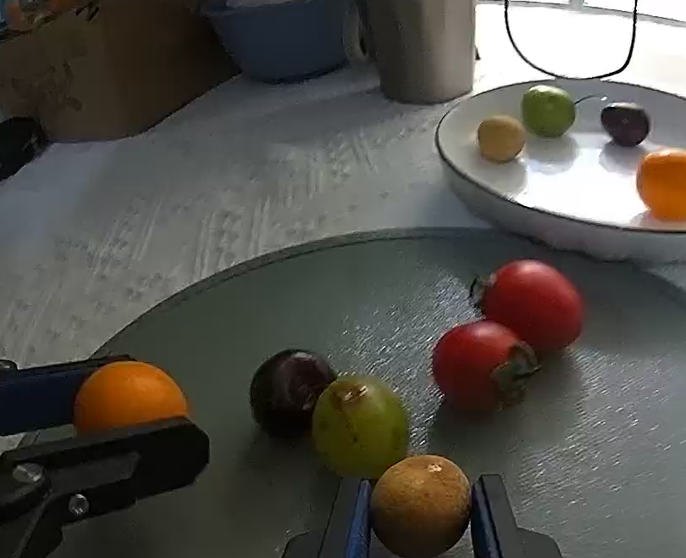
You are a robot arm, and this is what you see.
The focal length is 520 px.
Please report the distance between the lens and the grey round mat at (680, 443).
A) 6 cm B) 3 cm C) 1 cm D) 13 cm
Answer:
D
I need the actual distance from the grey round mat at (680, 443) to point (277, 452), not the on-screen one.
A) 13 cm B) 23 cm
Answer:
A
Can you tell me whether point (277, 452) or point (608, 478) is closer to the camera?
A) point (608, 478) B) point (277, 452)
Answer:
A
